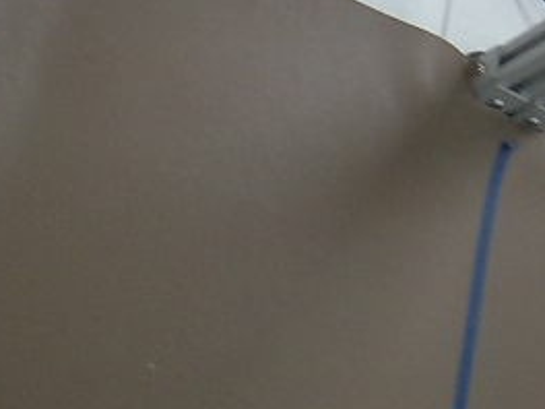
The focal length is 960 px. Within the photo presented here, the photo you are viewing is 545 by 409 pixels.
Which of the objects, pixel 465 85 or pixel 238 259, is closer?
pixel 238 259

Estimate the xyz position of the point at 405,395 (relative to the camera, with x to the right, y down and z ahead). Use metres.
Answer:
(0.076, 0.108, 0.539)

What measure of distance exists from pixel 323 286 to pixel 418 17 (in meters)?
0.248

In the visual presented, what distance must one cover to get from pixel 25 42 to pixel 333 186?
0.189 metres

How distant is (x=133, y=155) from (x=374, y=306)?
0.161 meters

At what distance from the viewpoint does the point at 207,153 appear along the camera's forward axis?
0.533 metres

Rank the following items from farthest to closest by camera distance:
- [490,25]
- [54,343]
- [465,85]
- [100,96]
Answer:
[490,25] > [465,85] > [100,96] > [54,343]

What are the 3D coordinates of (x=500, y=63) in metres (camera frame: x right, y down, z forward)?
(0.136, -0.084, 0.577)

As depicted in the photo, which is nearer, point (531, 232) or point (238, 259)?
point (238, 259)

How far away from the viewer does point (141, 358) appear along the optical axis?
480 mm

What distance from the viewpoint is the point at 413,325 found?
0.554 meters

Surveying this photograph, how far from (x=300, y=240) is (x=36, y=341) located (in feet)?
0.526

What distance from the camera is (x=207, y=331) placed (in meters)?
0.500

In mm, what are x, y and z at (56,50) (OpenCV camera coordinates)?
(-115, -81, 516)

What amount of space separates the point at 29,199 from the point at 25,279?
0.138 feet

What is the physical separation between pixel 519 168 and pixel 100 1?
0.283m

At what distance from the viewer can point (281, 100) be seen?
56.5cm

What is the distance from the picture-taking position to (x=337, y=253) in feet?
1.805

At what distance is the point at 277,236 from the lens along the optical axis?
536 millimetres

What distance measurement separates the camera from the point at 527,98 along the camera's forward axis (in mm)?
578

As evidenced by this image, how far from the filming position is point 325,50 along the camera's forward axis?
0.589m

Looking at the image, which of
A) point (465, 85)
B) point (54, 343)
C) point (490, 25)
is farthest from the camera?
point (490, 25)

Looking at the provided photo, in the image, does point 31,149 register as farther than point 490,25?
No
